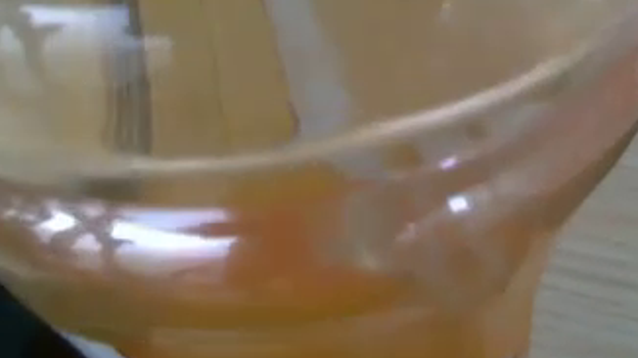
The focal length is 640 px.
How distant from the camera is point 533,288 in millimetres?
214

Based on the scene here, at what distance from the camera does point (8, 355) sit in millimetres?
74

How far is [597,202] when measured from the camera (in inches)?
8.88

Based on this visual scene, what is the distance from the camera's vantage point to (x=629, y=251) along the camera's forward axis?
209mm

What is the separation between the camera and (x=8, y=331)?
0.251 ft

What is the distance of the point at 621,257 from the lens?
0.683 feet

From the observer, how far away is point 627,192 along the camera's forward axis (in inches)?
8.90
